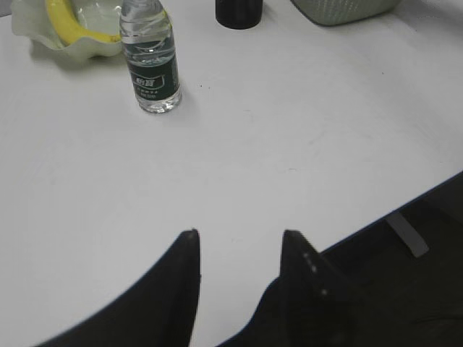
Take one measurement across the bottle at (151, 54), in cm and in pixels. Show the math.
Physical size ≈ 5.5 cm
Endpoints: (125, 58), (174, 51)
Apparent size = sqrt((174 - 125)^2 + (58 - 51)^2) = 49 px
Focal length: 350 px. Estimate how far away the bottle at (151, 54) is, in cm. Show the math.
Distance = focal length * physical size / apparent size = 350 * 5.5 / 49 = 39.3 cm
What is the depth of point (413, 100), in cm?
49.2
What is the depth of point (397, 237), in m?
1.154
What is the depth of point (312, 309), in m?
0.080
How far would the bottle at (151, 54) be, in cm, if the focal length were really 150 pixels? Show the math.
Distance = focal length * physical size / apparent size = 150 * 5.5 / 49 = 16.8 cm
